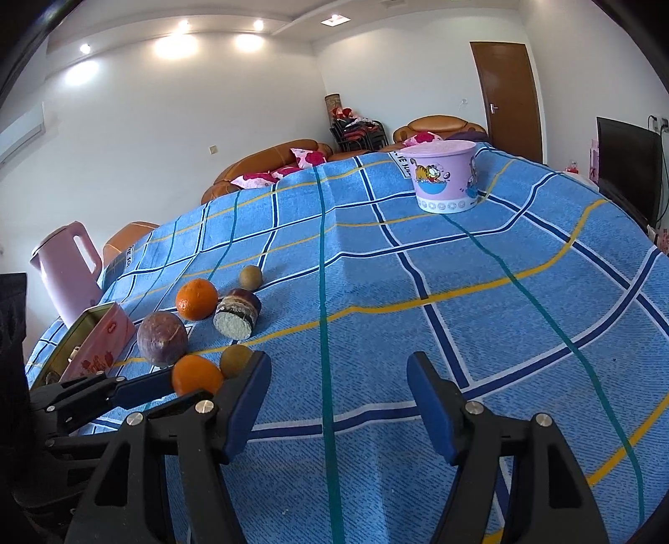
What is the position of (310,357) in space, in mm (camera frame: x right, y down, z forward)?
(-18, 44, 160)

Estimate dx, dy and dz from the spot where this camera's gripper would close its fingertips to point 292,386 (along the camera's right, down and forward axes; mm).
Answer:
(-28, 22, 15)

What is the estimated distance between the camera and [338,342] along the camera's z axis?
0.528ft

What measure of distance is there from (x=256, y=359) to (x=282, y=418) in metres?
0.046

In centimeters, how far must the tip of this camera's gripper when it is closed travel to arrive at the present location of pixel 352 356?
2.2

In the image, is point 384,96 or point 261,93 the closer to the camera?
point 261,93

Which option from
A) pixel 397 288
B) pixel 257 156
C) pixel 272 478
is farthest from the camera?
pixel 257 156

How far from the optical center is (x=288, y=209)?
0.396m

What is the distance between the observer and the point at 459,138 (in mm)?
2576

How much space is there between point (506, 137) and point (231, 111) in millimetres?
3747

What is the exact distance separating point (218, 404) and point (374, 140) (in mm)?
4050

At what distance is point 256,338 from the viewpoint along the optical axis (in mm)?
189

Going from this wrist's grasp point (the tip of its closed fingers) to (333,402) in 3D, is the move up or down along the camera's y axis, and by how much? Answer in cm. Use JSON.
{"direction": "down", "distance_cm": 2.5}

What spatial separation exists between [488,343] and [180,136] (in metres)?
2.924

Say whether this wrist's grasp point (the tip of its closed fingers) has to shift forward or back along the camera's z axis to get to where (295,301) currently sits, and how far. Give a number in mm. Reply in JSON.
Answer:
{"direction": "forward", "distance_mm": 83}

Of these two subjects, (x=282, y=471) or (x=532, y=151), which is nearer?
(x=282, y=471)

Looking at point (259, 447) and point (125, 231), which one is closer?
point (259, 447)

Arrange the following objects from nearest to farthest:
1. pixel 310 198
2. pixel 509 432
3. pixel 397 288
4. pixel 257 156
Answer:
pixel 509 432 < pixel 397 288 < pixel 310 198 < pixel 257 156

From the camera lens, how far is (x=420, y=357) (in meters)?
0.103

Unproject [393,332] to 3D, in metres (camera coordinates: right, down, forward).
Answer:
(0.036, 0.028, 0.161)

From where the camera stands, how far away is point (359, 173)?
0.392 meters

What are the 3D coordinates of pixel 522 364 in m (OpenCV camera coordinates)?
(0.105, 0.043, 0.113)

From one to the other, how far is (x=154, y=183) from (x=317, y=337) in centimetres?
260.8

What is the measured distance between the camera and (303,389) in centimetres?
14.1

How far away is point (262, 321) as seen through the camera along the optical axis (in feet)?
0.674

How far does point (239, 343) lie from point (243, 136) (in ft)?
10.406

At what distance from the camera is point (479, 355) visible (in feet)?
0.426
